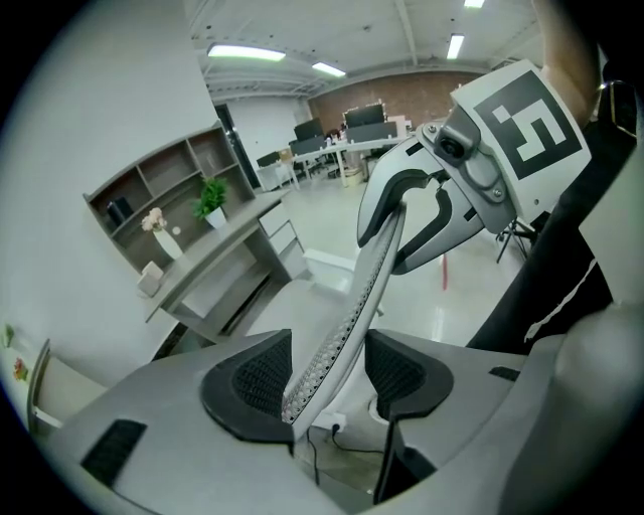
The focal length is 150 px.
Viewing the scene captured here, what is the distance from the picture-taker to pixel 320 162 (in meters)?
3.771

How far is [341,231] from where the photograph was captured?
167.2cm

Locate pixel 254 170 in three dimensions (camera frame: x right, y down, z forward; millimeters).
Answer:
(-1709, -2100, 3213)

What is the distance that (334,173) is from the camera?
343.3 centimetres

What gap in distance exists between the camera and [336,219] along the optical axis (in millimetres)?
1888

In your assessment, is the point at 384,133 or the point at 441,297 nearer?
the point at 441,297

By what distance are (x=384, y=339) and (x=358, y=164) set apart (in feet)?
10.078

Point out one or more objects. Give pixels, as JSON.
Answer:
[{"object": "backrest", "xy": [367, 283]}]

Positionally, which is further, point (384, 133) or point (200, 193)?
point (384, 133)

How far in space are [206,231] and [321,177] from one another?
3.434 m

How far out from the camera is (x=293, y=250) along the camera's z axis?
1.057m

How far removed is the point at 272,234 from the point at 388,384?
35.49 inches

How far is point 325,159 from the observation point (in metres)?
3.487

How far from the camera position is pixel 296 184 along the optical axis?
124.39 inches

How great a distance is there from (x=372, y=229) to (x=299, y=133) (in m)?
3.194

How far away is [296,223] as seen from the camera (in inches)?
81.94

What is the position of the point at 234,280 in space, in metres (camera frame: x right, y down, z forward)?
(-0.664, 0.171, 1.028)
